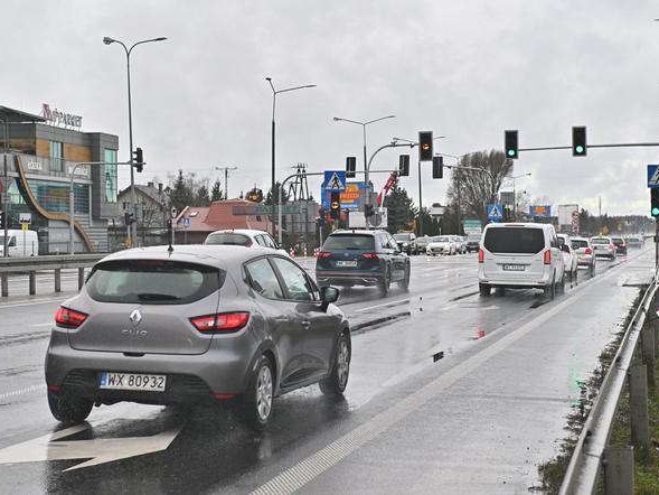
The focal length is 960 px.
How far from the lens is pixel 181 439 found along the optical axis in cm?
726

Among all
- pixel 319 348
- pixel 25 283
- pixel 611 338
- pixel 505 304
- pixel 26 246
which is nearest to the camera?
pixel 319 348

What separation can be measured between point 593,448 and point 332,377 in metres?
3.92

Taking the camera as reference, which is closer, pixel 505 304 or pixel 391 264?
pixel 505 304

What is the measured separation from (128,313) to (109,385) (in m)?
0.55

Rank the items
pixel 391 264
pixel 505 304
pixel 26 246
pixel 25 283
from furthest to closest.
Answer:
pixel 26 246 > pixel 25 283 > pixel 391 264 > pixel 505 304

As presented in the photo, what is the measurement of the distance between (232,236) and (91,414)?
18773 millimetres

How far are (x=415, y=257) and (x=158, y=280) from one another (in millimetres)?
64278

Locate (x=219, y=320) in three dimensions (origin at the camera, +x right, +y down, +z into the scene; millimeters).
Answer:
(-814, 544, 7122)

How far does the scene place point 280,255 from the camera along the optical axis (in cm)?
862

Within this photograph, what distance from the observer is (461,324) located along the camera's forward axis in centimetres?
1684

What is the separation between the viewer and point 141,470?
20.5 feet

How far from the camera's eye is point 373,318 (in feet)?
59.0

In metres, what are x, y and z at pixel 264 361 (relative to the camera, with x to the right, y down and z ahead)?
(-0.50, 0.88, 7.43)

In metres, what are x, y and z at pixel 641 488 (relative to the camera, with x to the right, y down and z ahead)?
(1.96, 1.51, 6.01)

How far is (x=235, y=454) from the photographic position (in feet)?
22.2

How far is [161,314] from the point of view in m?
7.13

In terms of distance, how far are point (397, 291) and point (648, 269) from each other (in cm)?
2148

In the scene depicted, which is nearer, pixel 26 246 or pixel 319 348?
pixel 319 348

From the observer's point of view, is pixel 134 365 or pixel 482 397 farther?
pixel 482 397

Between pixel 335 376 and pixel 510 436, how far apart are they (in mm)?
2141

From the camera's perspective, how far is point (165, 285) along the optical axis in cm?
733

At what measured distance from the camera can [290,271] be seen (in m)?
8.67
